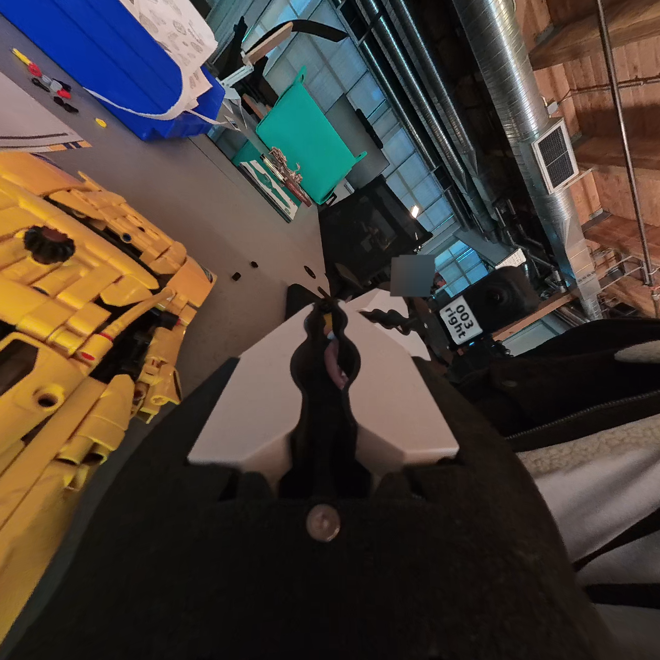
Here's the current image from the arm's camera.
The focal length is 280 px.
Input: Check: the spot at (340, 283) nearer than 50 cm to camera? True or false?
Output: False.
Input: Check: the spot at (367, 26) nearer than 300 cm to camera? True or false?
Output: False.
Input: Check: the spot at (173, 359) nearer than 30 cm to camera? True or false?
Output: True.
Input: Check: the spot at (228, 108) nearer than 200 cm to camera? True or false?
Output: True.
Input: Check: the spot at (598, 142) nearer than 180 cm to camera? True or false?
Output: False.
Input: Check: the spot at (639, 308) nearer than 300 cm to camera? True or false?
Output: False.
